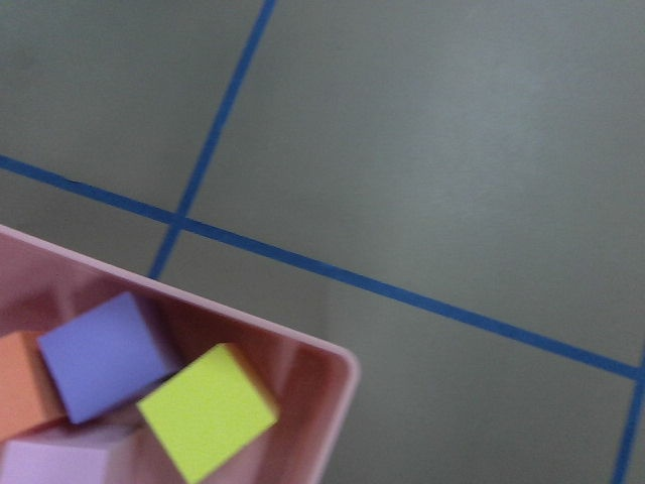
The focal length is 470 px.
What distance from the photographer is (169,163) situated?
382 millimetres

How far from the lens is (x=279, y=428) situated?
1.127 ft

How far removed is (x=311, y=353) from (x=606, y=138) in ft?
1.018

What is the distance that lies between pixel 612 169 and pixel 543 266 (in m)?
0.107

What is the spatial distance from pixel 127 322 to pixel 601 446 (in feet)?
1.179

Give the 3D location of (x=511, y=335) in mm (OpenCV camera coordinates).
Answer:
(149, 75, 367)

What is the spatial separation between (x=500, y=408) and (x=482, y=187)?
0.177m

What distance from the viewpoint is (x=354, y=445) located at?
0.347m

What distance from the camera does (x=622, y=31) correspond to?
16.54 inches

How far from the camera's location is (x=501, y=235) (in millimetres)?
381

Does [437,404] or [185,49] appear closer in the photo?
[437,404]

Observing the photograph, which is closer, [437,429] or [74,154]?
[437,429]

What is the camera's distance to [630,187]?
15.47 inches

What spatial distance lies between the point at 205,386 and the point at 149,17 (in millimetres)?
318

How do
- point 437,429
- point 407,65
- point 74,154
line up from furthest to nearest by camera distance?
point 407,65 > point 74,154 > point 437,429

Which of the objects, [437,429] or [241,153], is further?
[241,153]

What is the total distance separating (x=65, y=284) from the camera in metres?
0.357

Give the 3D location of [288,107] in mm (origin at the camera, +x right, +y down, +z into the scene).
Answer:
(-29, -113, 395)

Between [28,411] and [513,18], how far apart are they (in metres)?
0.487

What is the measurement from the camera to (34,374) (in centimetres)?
29.7

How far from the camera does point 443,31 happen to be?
414mm

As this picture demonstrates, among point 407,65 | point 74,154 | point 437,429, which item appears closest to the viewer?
point 437,429

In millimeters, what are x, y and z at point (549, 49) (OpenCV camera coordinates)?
(203, -170, 414)
